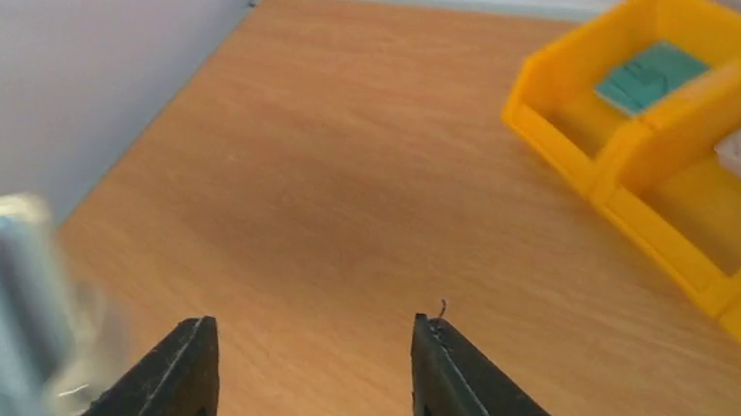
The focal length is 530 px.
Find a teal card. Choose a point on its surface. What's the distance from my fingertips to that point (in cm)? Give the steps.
Where the fingertips would meet: pixel (314, 345), depth ≈ 9.5 cm
Teal card: pixel (633, 86), depth ≈ 48.7 cm
Ahead = object depth - fingertip depth = 48.7 - 9.5 = 39.2 cm
Right of the fingertips ≈ 29.9 cm
Down from the fingertips ≈ -10.0 cm
Distance = √(ahead² + right² + down²) = √(39.2² + 29.9² + (-10.0)²) = 50.3 cm
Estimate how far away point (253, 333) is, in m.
0.517
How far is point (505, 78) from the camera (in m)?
0.581
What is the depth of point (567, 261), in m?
0.436
